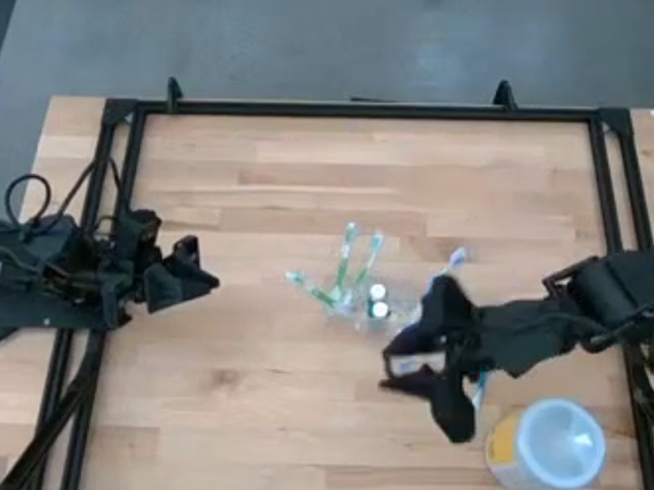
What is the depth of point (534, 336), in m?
0.549
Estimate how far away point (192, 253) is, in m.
0.878
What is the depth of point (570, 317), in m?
0.589
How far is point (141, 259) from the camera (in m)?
0.795
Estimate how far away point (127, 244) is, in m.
0.779
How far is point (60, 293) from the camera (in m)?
0.915
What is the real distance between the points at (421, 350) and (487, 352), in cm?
10.7
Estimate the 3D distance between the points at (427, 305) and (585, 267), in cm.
15.7
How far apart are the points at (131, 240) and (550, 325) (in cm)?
50.5
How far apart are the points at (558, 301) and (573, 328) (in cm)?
2.9
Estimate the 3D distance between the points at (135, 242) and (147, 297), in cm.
7.0
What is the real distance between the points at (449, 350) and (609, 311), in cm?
15.4
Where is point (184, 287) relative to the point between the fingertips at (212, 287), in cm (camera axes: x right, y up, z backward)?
-3.2, 0.1, 1.1
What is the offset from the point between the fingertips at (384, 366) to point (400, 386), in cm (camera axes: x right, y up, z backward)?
1.6, -1.4, 3.3
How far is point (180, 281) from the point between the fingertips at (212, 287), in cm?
3.9
